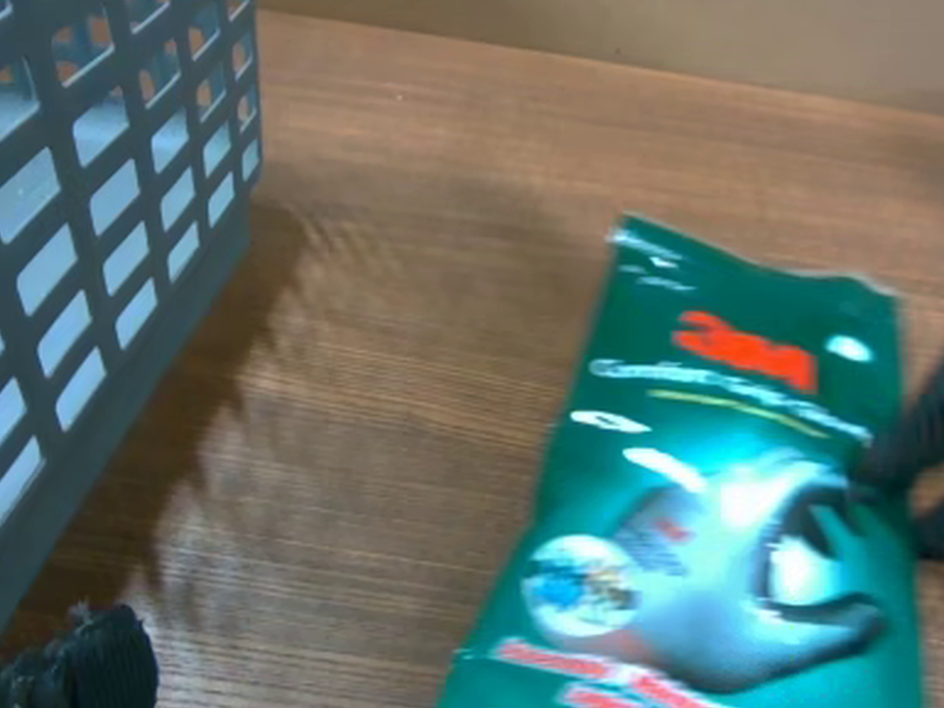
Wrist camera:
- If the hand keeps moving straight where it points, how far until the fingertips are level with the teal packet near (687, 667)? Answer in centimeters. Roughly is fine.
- Roughly 11 cm.
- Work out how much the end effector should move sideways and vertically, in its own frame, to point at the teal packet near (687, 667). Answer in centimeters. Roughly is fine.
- It's 4 cm to the right and 12 cm down in the gripper's frame.
